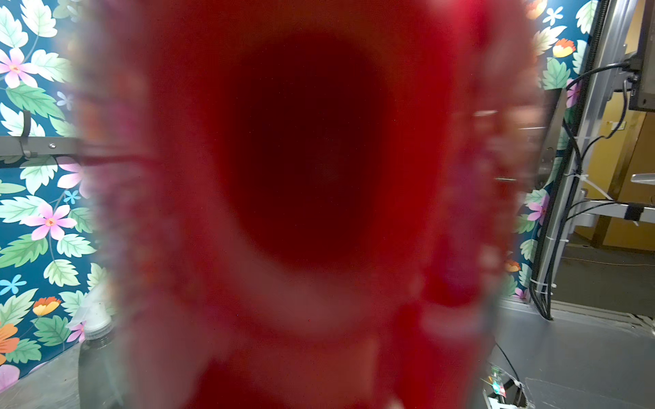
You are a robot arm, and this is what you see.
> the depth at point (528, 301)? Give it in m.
0.63
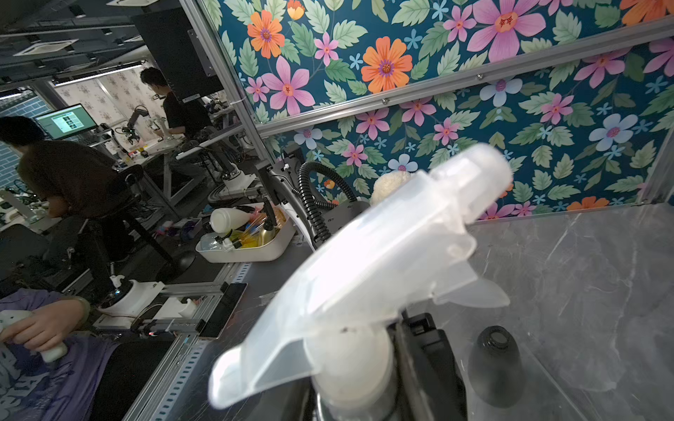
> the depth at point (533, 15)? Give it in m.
0.46
